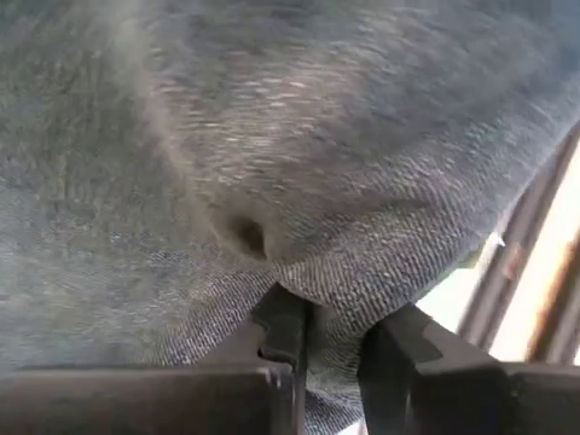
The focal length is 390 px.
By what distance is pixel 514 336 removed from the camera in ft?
0.869

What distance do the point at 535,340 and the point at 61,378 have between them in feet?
1.007

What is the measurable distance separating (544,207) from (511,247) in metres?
0.041

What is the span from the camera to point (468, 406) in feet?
0.148

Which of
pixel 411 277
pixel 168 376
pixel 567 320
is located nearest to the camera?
pixel 168 376

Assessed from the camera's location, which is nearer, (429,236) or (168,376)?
(168,376)

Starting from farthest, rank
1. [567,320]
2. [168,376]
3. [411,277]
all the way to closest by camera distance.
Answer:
[567,320], [411,277], [168,376]

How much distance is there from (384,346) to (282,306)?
0.021m

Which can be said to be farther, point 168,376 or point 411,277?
point 411,277

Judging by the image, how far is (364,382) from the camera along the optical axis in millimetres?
84

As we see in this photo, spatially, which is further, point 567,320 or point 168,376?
point 567,320

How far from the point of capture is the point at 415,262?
0.246ft

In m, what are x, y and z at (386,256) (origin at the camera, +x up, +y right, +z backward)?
(-0.008, 0.019, -0.076)

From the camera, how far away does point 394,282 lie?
0.074 meters

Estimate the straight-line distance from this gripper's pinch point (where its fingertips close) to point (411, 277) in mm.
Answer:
38

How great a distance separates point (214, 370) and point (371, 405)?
57mm

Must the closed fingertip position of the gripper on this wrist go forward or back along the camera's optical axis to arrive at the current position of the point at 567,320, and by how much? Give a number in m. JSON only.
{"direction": "forward", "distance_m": 0.163}

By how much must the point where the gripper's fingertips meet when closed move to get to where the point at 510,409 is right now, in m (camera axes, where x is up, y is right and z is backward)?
(0.000, 0.011, 0.071)

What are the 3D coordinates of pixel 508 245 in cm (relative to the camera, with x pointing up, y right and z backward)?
(-1.9, 14.9, -26.8)

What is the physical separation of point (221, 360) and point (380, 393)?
3.4 cm

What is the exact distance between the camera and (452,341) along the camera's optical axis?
0.217 feet

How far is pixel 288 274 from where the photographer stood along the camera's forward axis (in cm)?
8.2

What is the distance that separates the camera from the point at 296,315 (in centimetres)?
7.5

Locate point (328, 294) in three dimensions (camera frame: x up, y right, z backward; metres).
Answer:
(-0.015, 0.007, -0.075)

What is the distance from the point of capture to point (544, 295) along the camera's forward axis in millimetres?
273

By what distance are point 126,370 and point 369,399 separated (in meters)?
0.061
